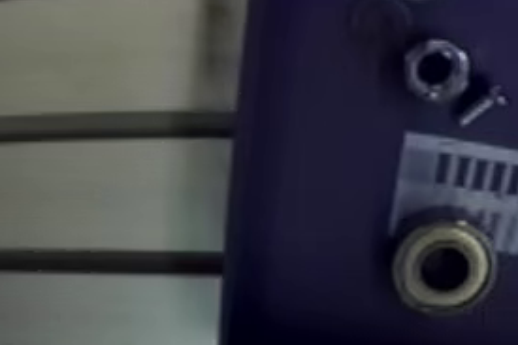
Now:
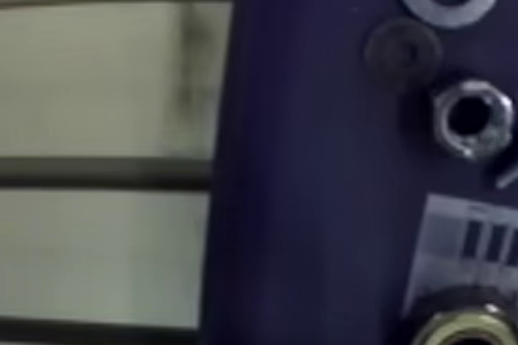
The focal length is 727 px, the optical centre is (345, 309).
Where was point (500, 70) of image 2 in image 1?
[459, 32]
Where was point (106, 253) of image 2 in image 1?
[145, 191]
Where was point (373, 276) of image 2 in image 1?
[364, 201]
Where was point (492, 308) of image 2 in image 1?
[462, 223]
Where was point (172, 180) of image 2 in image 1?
[200, 128]
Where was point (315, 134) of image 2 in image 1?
[314, 87]
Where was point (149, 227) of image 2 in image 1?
[181, 168]
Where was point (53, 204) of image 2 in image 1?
[101, 152]
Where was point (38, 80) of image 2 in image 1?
[89, 51]
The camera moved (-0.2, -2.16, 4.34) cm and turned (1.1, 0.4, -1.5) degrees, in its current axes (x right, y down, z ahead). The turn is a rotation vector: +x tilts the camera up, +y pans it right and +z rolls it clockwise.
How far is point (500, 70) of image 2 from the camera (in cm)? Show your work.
Same point in image 1: (459, 32)
Lens distortion: too large to triangulate
Depth ~ 16.2 cm
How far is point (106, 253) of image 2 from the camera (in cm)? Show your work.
Same point in image 1: (145, 191)
Lens distortion: too large to triangulate
Depth ~ 19.2 cm
